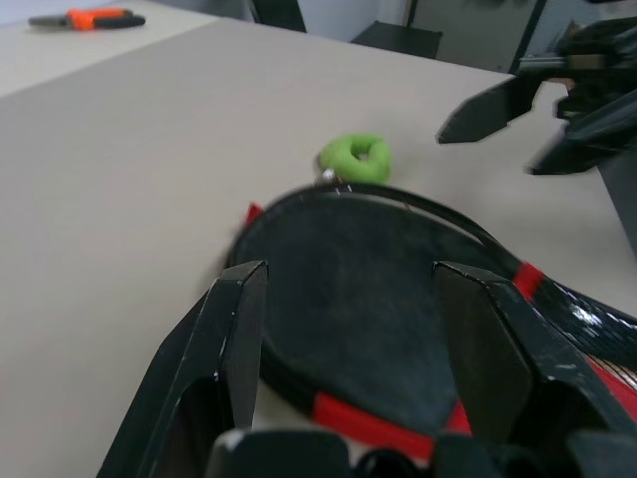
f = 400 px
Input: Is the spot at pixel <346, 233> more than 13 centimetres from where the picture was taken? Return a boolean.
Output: true
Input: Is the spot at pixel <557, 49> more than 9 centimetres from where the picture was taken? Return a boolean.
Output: true
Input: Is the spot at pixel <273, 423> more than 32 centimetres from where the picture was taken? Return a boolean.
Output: false
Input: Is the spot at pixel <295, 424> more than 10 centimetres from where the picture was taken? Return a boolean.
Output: true
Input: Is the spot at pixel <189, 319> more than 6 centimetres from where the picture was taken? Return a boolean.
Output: true
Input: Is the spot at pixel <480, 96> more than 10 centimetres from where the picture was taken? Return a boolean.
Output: true
